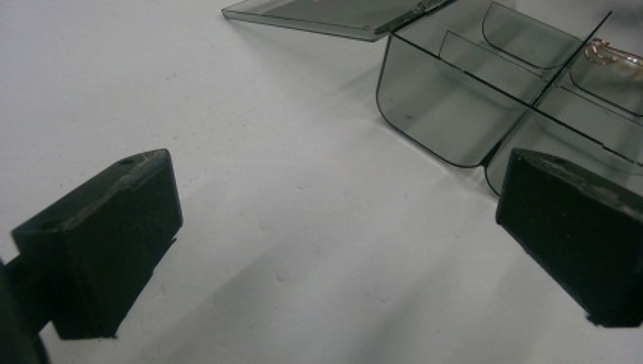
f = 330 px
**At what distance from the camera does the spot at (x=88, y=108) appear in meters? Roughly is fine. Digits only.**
0.16

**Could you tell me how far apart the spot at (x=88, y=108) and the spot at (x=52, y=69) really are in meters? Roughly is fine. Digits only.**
0.04

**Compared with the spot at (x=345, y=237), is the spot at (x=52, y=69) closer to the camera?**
Nope

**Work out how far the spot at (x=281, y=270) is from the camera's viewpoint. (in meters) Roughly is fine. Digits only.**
0.12

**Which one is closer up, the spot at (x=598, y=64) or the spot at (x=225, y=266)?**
spot at (x=225, y=266)

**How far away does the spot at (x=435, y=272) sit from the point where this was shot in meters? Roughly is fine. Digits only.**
0.12

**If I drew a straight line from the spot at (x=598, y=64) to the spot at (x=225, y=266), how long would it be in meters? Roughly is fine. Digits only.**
0.27

